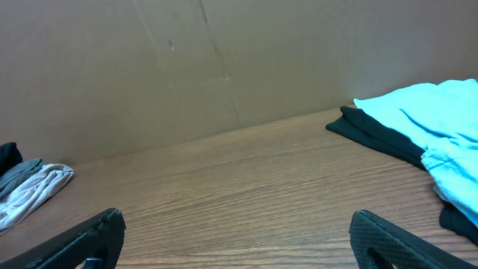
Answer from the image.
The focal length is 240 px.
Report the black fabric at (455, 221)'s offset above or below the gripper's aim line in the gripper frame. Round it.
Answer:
Move 0.12m down.
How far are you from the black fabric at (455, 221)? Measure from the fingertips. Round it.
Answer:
I'd put it at 0.29m.
